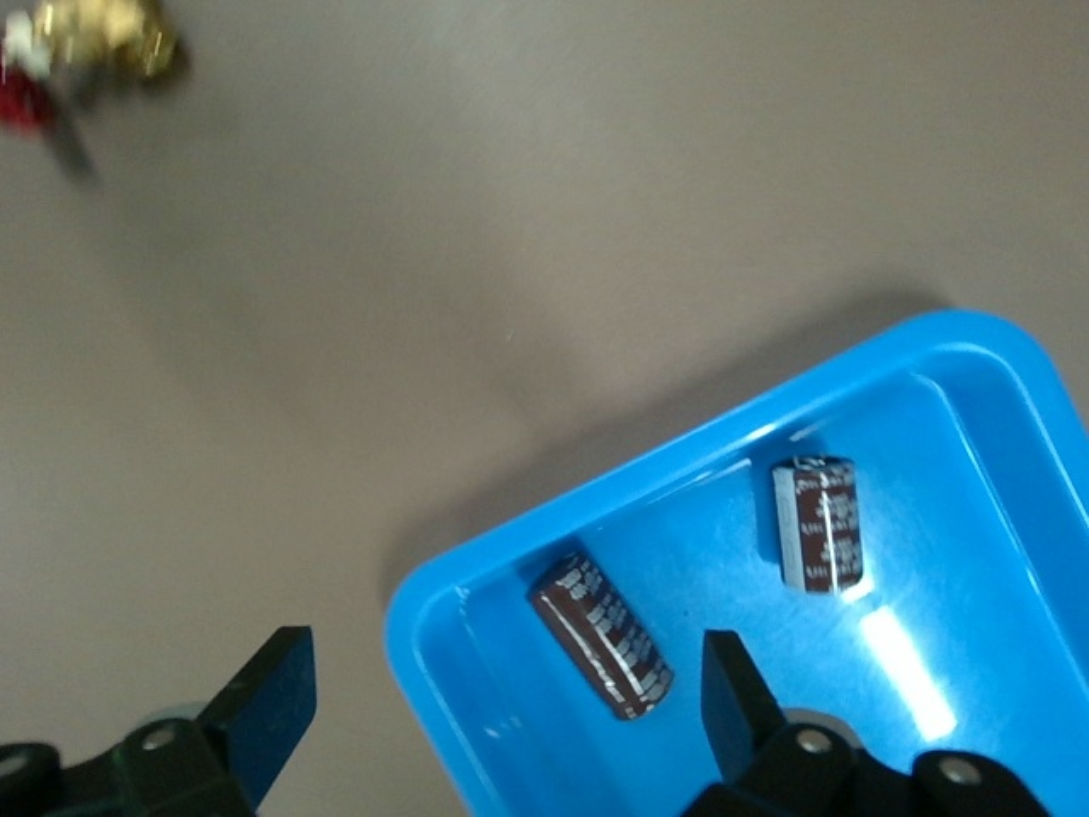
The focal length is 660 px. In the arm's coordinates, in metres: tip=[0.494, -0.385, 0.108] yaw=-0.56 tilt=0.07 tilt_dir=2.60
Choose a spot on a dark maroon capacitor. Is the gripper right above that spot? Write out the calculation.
Dark maroon capacitor: at (581, 605)
Going straight down, the gripper lands at: (541, 554)
Offset right in the picture ≈ 0.015 m
Offset up in the picture ≈ -0.014 m
Picture right, in the arm's axes = (cos(yaw), sin(yaw)) = (cos(-0.56), sin(-0.56)) = (0.847, -0.531)
Picture up, in the arm's axes = (-sin(yaw), cos(yaw)) = (0.531, 0.847)
Move = offset right × picture right + offset up × picture up = 0.015 × (0.847, -0.531) + (-0.014) × (0.531, 0.847) = (0.005, -0.020) m
Target = tip + move = (0.494, -0.385) + (0.005, -0.020) = (0.499, -0.405) m
Distance to move = √(0.005² + (-0.020)²) = 0.021 m
Lined up (within 0.02 m)? 0.021 ≥ 0.02, so no
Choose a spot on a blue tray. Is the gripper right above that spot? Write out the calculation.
Blue tray: at (958, 651)
Going straight down, the gripper lands at: (541, 554)
Offset right in the picture ≈ 0.166 m
Offset up in the picture ≈ -0.044 m
Picture right, in the arm's axes = (cos(yaw), sin(yaw)) = (cos(-0.56), sin(-0.56)) = (0.847, -0.531)
Picture up, in the arm's axes = (-sin(yaw), cos(yaw)) = (0.531, 0.847)
Move = offset right × picture right + offset up × picture up = 0.166 × (0.847, -0.531) + (-0.044) × (0.531, 0.847) = (0.117, -0.125) m
Target = tip + move = (0.494, -0.385) + (0.117, -0.125) = (0.611, -0.510) m
Distance to move = √(0.117² + (-0.125)²) = 0.171 m
Lined up (within 0.02 m)? 0.171 ≥ 0.02, so no
